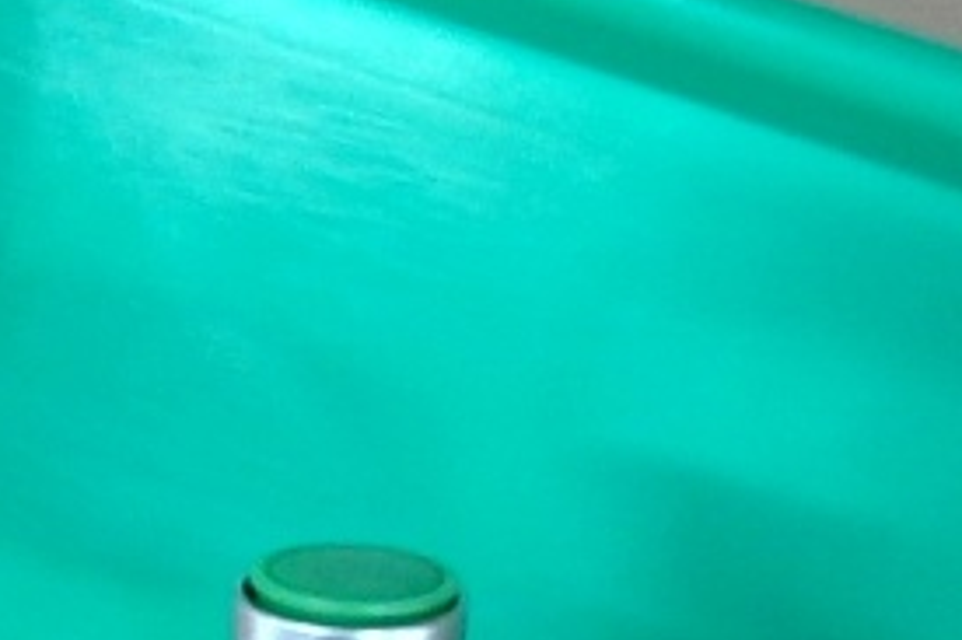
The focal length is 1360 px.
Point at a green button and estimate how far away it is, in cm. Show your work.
Pixel: (313, 582)
Edge pixels: (246, 587), (456, 587)
Span in the image = 456 - 246 = 210 px
Physical span ≈ 2.3 cm
Distance from the camera = focal length · physical span / span in the image = 1360 · 2.3 / 210 = 14.9 cm
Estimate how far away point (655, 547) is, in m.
0.27
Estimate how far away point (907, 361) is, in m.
0.24
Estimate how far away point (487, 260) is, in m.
0.26
